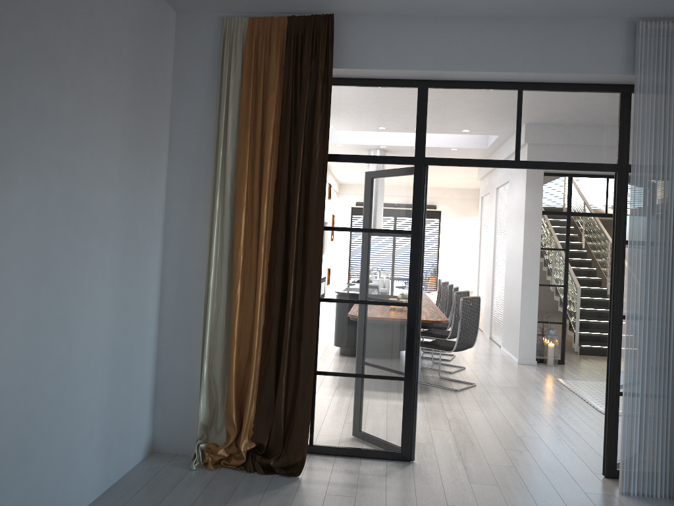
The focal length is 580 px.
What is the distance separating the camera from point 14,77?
2.41 m

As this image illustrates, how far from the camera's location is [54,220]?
2748mm

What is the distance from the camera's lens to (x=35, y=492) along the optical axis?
2700 millimetres

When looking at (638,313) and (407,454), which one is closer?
(638,313)

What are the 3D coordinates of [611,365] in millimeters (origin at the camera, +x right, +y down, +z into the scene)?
(1877, 877, 3995)

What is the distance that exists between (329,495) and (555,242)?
594 centimetres

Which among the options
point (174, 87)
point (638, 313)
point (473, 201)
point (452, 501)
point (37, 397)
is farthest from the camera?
point (473, 201)

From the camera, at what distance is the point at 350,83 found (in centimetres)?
420

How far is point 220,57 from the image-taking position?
159 inches

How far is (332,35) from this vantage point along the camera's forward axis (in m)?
3.90

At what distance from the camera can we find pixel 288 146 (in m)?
3.92

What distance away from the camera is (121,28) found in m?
3.32

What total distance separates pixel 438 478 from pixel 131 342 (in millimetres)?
2162

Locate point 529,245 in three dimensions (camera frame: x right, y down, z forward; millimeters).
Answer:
(2688, 108, 8145)

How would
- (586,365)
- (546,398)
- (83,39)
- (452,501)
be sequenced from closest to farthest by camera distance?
(83,39), (452,501), (546,398), (586,365)

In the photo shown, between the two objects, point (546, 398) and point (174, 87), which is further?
point (546, 398)

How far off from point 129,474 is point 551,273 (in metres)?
6.44

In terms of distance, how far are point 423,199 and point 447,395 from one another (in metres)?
2.80

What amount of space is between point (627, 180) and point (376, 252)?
1.80 m

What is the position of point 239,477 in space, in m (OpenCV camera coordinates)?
(-0.62, 1.51, 3.69)

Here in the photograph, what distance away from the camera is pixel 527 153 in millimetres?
4087

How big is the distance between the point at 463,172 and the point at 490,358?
5849 mm
